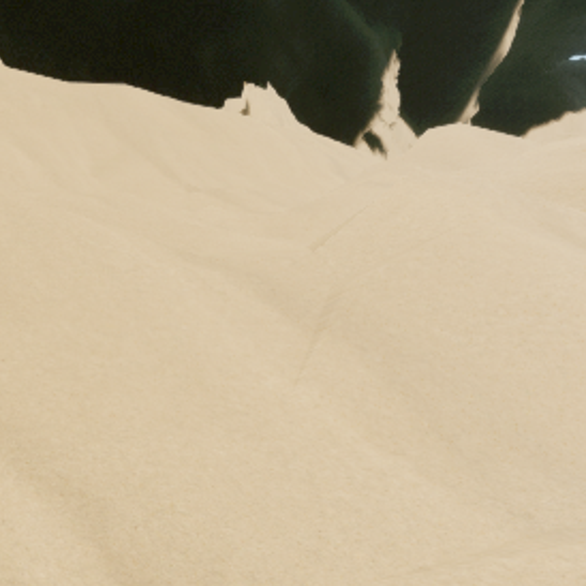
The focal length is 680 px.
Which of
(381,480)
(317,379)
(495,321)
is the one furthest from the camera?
(495,321)

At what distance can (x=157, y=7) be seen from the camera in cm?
3281

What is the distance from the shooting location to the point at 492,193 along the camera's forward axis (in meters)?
4.45

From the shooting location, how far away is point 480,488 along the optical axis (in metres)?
2.63

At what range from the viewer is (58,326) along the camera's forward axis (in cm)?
280

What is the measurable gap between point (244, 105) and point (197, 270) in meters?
24.2

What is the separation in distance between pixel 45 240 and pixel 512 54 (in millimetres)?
64668

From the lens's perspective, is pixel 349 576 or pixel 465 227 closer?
pixel 349 576

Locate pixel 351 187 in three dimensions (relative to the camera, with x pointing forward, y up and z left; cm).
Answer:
(817, 125, -61)

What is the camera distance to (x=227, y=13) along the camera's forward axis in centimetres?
3127

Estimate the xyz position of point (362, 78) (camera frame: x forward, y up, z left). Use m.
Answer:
(39.30, 12.13, -3.60)

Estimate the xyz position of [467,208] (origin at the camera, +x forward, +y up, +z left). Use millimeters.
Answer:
(4269, 508, -967)

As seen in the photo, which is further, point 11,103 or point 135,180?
point 11,103

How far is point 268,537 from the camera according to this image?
2.06 meters

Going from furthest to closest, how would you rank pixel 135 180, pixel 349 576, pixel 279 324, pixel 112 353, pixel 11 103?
1. pixel 11 103
2. pixel 135 180
3. pixel 279 324
4. pixel 112 353
5. pixel 349 576

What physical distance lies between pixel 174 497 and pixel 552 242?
110 inches

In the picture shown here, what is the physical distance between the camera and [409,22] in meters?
46.9

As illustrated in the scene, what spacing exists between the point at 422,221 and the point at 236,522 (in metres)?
2.58

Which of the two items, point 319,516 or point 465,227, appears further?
point 465,227

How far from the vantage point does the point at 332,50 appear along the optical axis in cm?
3768

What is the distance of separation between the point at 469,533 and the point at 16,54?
31.4m

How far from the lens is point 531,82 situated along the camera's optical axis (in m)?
66.2

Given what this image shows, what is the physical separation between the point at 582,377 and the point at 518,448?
23.9 inches
